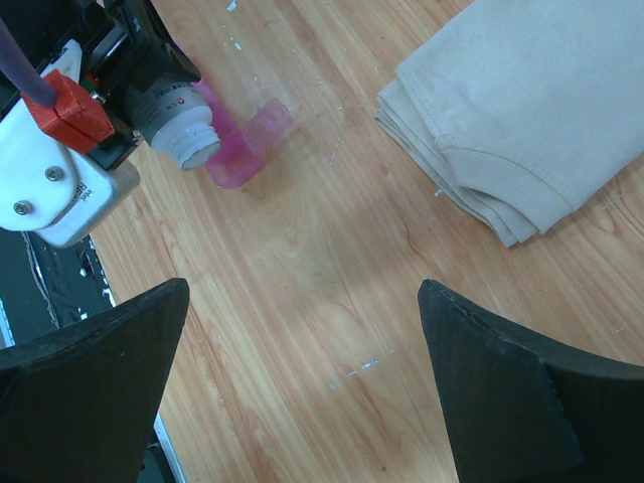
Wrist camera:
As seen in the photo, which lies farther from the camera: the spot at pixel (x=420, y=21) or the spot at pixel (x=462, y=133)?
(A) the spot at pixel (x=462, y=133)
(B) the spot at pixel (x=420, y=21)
(B)
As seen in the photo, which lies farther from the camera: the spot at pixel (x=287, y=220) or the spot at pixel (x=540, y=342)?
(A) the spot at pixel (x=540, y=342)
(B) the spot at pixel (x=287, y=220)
(B)
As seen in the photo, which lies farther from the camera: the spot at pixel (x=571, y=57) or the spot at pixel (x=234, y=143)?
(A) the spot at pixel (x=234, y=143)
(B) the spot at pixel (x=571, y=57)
(A)
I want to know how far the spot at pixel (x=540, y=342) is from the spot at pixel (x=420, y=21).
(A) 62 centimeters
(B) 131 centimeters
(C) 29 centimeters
(C)
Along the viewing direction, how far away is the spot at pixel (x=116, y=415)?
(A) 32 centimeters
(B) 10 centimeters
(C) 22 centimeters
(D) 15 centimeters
(B)
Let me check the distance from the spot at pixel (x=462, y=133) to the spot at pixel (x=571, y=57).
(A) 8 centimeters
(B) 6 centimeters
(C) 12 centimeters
(A)
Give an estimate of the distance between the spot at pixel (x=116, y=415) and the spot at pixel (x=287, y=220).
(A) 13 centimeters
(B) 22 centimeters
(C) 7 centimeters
(B)
